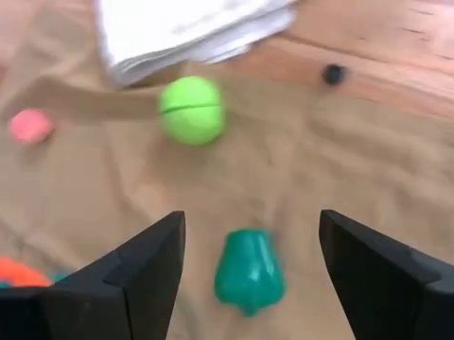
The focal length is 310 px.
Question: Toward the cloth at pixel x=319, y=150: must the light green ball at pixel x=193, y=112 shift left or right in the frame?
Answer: right

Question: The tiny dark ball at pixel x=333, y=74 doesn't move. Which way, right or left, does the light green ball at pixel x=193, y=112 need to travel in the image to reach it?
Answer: right

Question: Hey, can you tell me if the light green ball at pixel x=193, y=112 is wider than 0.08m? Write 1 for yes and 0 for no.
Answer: 0

